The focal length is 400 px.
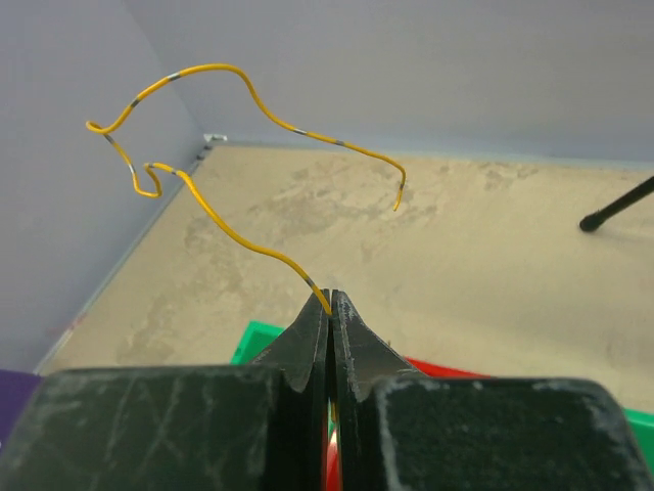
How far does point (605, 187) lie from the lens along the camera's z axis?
0.496m

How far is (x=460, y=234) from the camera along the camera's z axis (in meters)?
0.507

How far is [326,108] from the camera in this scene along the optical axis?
2.155 feet

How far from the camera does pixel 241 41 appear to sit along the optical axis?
0.616 m

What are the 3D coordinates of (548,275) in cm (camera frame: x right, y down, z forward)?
(23.8, 2.7, 44.5)

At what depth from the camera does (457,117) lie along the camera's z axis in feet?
1.903

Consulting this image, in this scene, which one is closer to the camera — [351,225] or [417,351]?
[417,351]

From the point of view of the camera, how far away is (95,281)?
65.9 centimetres

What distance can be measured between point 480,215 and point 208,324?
0.379 metres

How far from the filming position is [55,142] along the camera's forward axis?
574 mm

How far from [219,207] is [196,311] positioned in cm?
19.4

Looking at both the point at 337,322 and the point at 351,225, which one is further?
the point at 351,225

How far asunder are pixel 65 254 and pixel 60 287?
0.172 ft

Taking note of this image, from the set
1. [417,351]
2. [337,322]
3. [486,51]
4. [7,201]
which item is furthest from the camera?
[7,201]

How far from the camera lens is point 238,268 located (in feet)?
1.856

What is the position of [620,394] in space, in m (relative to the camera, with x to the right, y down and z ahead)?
(0.258, 0.129, 0.359)

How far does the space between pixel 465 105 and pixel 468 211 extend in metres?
0.156

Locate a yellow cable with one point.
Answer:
[246, 242]
